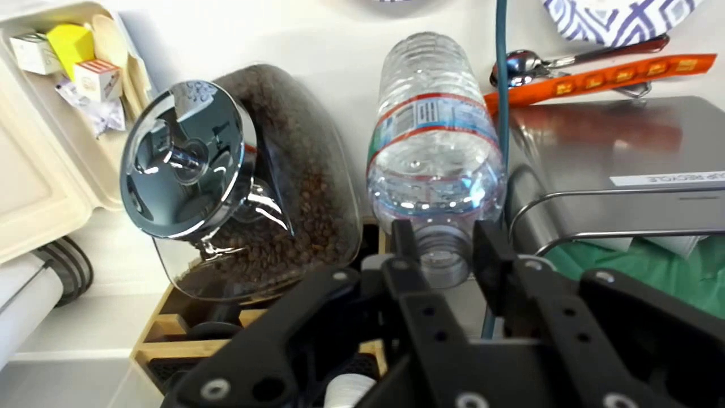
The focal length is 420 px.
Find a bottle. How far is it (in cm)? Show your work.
Position in the image: (436, 168)
Edge pixels: (366, 177), (498, 143)
Size in pixels = sqrt((498 - 366)**2 + (177 - 143)**2) = 136 px
Actual size ~ 6.3 cm
Depth = focal length * actual size / size in pixels = 420 * 6.3 / 136 = 19.5 cm
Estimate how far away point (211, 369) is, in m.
0.084
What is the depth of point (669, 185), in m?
0.306
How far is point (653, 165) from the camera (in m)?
0.331
